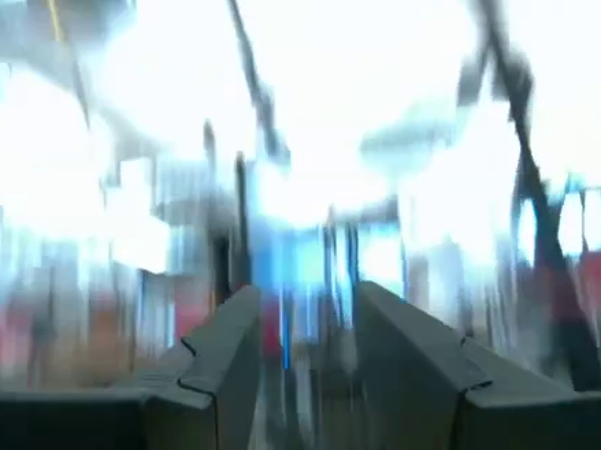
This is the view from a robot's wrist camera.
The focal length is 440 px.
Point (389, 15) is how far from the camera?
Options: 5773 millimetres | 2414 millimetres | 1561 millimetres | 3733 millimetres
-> 1561 millimetres
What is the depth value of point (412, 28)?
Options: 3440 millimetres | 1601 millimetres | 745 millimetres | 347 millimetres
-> 1601 millimetres
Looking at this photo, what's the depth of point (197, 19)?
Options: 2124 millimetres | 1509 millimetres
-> 1509 millimetres
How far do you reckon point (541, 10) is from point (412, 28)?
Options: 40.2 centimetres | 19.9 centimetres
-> 40.2 centimetres
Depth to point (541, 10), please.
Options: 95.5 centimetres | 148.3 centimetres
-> 148.3 centimetres
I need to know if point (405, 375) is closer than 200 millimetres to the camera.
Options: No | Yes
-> Yes
